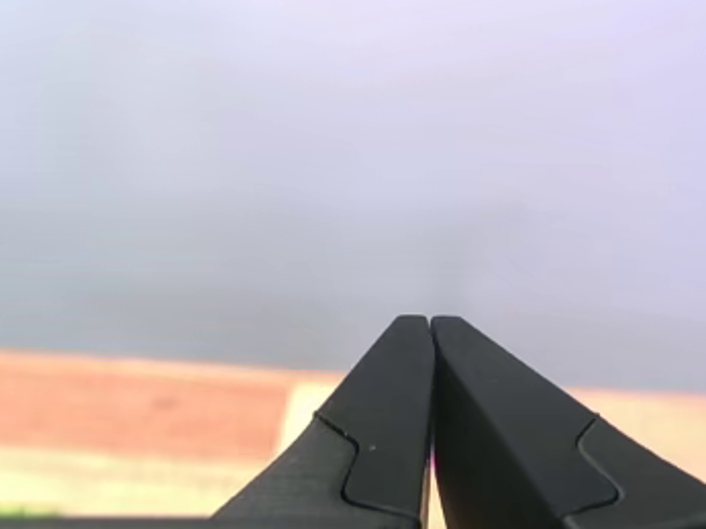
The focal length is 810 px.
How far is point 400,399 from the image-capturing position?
0.079 meters

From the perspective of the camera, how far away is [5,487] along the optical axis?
439mm

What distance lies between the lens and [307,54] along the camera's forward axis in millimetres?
938

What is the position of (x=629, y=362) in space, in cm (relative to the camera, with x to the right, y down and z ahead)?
(36.4, 12.8, 106.6)

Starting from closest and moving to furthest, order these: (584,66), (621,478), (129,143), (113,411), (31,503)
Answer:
1. (621,478)
2. (31,503)
3. (113,411)
4. (584,66)
5. (129,143)

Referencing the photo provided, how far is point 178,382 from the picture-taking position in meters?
0.528

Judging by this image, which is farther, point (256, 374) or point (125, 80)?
point (125, 80)

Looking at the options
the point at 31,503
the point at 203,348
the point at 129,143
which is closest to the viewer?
the point at 31,503

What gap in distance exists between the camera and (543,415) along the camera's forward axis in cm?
7.6

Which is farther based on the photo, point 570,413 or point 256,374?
point 256,374

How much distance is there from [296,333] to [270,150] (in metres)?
0.259

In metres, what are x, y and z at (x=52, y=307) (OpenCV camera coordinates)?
(-0.413, 0.058, 1.117)

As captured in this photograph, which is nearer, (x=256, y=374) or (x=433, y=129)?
(x=256, y=374)

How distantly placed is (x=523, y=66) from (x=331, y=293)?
14.97 inches

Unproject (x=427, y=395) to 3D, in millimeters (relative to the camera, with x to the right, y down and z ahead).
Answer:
(8, 13, 82)

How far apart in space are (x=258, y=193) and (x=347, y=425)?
3.146 feet

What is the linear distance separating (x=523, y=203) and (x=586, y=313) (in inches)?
6.88

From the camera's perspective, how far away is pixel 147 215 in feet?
3.434

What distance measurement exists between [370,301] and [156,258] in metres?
0.289

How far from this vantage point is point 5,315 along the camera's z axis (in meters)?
1.129

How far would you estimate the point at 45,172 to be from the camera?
3.396 ft

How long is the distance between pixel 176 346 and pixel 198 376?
60.8 cm

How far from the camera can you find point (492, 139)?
3.148ft
